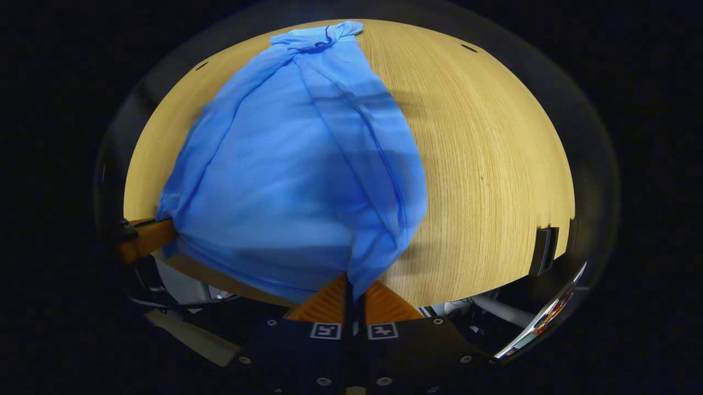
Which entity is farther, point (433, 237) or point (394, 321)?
point (433, 237)

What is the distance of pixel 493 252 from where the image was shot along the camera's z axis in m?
0.138

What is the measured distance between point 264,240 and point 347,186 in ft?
0.300

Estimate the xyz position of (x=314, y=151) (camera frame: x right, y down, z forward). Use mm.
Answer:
(-34, -52, 149)

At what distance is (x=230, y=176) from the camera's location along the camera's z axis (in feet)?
0.483

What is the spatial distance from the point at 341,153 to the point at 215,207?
0.478 feet

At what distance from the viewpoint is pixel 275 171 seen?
0.485ft

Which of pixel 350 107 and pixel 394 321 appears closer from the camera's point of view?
pixel 394 321

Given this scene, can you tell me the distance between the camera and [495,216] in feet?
0.463

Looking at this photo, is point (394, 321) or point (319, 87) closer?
point (394, 321)

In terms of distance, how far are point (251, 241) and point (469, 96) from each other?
32.8cm

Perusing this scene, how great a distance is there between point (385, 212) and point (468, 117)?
0.168 metres

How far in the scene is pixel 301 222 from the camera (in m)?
0.142

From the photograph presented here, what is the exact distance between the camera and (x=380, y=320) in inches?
2.92

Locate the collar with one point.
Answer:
(319,38)

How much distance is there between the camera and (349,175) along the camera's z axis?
145 millimetres

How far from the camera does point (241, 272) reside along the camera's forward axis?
0.139 meters

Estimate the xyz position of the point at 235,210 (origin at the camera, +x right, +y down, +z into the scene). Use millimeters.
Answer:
(-114, 10, 145)
